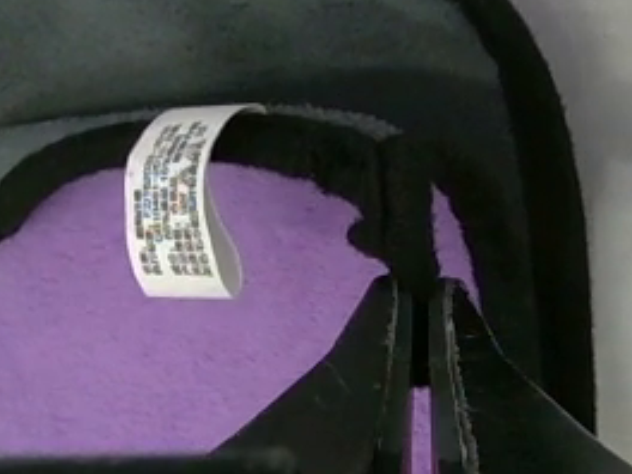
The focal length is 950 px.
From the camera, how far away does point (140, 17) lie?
0.205 meters

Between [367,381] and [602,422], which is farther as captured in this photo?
[602,422]

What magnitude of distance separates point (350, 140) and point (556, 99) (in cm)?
4.0

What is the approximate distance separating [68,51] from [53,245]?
0.049 metres

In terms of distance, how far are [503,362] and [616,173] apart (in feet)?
0.259

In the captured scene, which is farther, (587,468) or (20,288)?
(20,288)

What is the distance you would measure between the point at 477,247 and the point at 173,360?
92 millimetres

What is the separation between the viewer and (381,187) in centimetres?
14.7

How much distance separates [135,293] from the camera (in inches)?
9.24

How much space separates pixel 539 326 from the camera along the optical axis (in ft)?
0.608

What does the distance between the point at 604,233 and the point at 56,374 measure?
0.158 m

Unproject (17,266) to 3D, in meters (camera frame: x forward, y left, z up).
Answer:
(0.250, 0.075, -0.007)

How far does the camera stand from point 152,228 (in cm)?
16.4

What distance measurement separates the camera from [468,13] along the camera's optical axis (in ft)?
0.537

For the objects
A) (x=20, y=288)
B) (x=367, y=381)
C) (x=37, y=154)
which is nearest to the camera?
(x=367, y=381)

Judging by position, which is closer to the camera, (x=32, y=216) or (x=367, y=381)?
(x=367, y=381)

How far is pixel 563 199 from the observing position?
17.2cm

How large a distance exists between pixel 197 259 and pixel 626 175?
3.11 inches

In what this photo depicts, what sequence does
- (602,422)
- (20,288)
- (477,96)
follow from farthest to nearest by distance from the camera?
(20,288), (602,422), (477,96)

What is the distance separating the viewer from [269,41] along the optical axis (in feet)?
0.631

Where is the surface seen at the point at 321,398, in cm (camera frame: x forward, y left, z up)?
(9.6, -0.1, -1.6)

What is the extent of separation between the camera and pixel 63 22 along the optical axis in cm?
21.7

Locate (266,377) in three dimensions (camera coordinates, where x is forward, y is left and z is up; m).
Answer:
(0.225, 0.011, -0.032)
